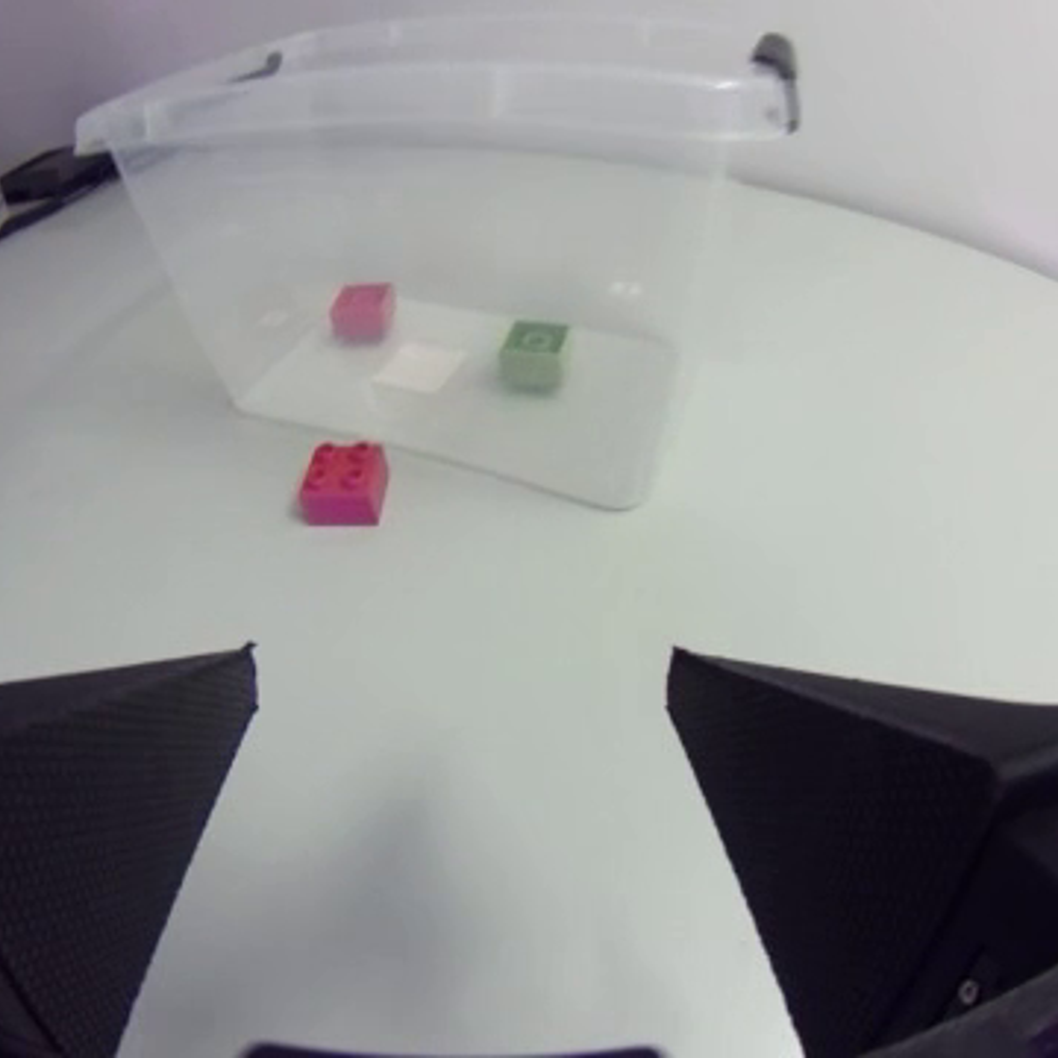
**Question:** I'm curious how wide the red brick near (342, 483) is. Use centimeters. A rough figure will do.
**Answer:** 4 centimeters

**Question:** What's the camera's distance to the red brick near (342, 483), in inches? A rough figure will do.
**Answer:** 11 inches

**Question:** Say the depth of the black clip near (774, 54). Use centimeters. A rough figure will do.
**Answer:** 17 centimeters

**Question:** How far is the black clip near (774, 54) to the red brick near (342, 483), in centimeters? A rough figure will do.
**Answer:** 24 centimeters

